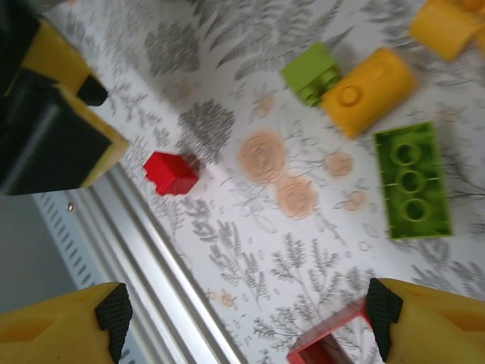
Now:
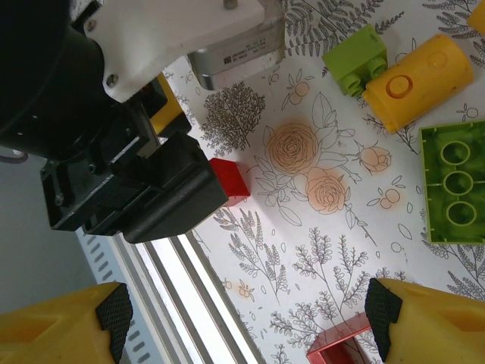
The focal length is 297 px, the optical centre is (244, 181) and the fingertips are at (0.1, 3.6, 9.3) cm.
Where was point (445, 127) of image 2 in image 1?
[396, 131]
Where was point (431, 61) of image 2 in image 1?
[376, 71]
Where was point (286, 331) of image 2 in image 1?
[269, 336]
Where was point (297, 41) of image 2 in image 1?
[259, 58]
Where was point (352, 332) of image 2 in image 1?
[326, 330]
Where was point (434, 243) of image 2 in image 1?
[397, 239]
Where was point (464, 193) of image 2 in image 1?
[418, 191]
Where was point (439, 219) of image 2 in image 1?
[398, 216]
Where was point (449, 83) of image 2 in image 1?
[394, 90]
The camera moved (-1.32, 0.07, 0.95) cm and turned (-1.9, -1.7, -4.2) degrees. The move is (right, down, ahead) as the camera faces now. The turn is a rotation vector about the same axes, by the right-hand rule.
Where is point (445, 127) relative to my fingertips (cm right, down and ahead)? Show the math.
In image 1: (396, 131)
Lens distortion: small
With the camera's turn undone = (396, 131) rotated by (1.9, 1.7, 4.2) degrees = (412, 132)
Disparity in x = 412 − 445 = -33 px
Pixels from centre = 412 − 244 = 168 px
Depth = (focal length × move right − pixels from centre × move ahead) ÷ disparity = (297 × (-1.32) − 168 × 0.95) ÷ (-33) = (-392.04 − 159.6) ÷ (-33) = -551.64 ÷ (-33) = 16.7 cm
Right of the camera ≈ 11.5 cm
Down from the camera ≈ -3.1 cm
From the fingertips = (right, down, depth) − fingertips = (11.5, -3.1, 16.7) − (0.1, 3.6, 9.3) = (11.4, -6.7, 7.4) cm
Is that point where the fingertips would close? no
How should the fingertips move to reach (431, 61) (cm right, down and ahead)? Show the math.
In image 1: (376, 71)
Lens distortion: small
With the camera's turn undone = (376, 71) rotated by (1.9, 1.7, 4.2) degrees = (397, 69)
Disparity in x = 397 − 431 = -34 px
Pixels from centre = 397 − 244 = 153 px
Depth = (focal length × move right − pixels from centre × move ahead) ÷ disparity = (297 × (-1.32) − 153 × 0.95) ÷ (-34) = (-392.04 − 145.35) ÷ (-34) = -537.39 ÷ (-34) = 15.8 cm
Right of the camera ≈ 10.1 cm
Down from the camera ≈ -6.5 cm
From the fingertips = (right, down, depth) − fingertips = (10.1, -6.5, 15.8) − (0.1, 3.6, 9.3) = (10.0, -10.1, 6.5) cm
Is that point where the fingertips would close? no
